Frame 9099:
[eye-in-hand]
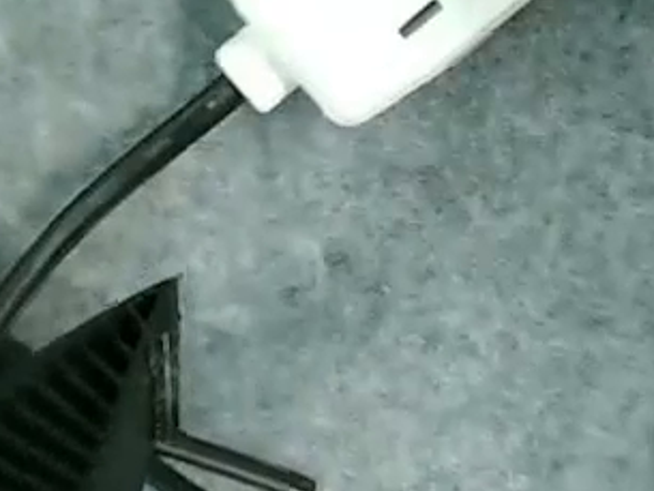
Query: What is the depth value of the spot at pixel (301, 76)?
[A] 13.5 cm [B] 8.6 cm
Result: [A] 13.5 cm
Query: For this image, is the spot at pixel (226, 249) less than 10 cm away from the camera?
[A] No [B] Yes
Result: [A] No
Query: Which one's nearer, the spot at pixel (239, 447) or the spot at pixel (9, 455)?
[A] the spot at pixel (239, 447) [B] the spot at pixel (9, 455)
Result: [B] the spot at pixel (9, 455)
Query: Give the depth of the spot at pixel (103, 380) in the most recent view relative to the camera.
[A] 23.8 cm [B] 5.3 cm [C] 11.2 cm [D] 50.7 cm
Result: [C] 11.2 cm
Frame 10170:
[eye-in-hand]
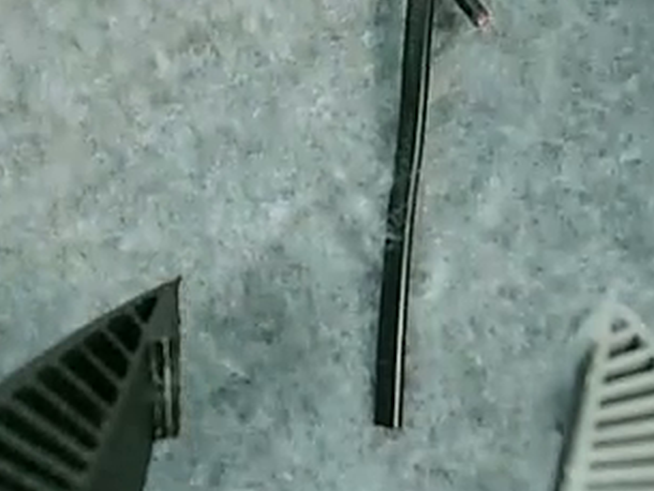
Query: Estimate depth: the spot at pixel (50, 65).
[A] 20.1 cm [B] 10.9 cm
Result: [A] 20.1 cm
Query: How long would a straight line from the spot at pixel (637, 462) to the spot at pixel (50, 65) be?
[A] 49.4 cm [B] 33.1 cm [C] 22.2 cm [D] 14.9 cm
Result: [D] 14.9 cm
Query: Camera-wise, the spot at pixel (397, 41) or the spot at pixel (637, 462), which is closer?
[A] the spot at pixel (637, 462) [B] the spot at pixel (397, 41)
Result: [A] the spot at pixel (637, 462)
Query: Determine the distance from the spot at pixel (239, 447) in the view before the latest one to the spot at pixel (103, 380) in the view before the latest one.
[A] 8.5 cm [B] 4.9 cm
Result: [A] 8.5 cm
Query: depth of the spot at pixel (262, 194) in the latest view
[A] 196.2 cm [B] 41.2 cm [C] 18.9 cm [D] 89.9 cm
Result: [C] 18.9 cm
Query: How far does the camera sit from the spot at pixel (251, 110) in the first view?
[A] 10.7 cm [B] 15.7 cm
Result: [B] 15.7 cm
